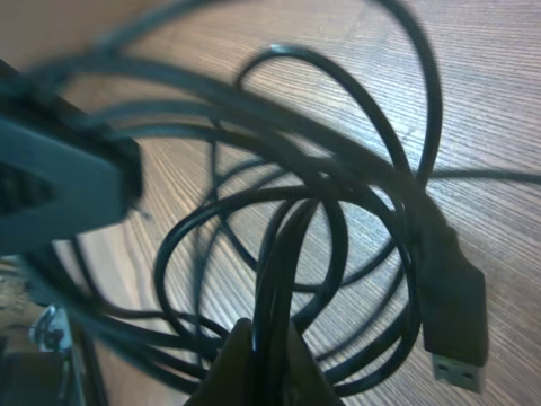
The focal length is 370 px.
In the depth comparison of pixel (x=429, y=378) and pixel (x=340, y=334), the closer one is pixel (x=429, y=378).
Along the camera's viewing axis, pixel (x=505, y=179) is 7.3 in out.
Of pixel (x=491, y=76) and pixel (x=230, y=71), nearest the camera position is pixel (x=491, y=76).
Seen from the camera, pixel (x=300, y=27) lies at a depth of 13.7 in.
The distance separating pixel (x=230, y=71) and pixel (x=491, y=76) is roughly 10.8 in.
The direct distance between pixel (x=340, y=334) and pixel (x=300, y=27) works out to 10.9 in.
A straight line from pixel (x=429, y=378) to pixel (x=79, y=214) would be 7.1 in long.
